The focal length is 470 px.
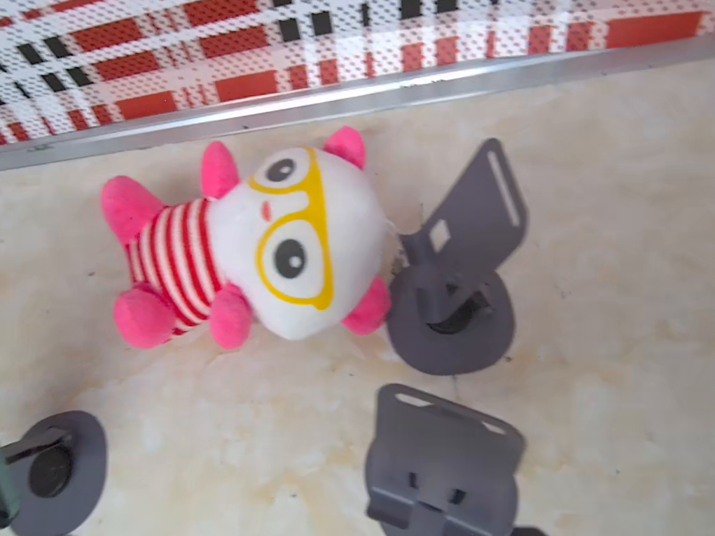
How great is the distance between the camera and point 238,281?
0.962ft

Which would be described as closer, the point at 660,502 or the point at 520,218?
the point at 520,218

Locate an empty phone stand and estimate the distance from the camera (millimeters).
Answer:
[440, 476], 213 millimeters

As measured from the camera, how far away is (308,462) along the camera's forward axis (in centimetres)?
29.2

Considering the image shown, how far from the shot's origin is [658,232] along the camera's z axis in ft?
1.121

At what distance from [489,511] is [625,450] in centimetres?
11.0

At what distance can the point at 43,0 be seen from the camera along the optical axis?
39.6 centimetres

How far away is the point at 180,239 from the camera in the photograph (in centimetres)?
29.9

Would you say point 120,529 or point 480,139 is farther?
point 480,139

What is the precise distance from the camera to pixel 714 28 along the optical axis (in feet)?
1.449

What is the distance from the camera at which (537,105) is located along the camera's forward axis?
40.6cm

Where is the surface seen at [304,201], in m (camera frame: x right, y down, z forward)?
(-0.033, -0.037, 0.284)

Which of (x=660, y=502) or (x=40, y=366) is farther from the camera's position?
(x=40, y=366)

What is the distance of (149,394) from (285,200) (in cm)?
17.1

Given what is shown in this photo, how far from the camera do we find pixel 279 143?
1.394 ft

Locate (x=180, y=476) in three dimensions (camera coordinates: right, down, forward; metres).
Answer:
(-0.120, 0.132, 0.295)

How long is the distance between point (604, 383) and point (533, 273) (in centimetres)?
7.8
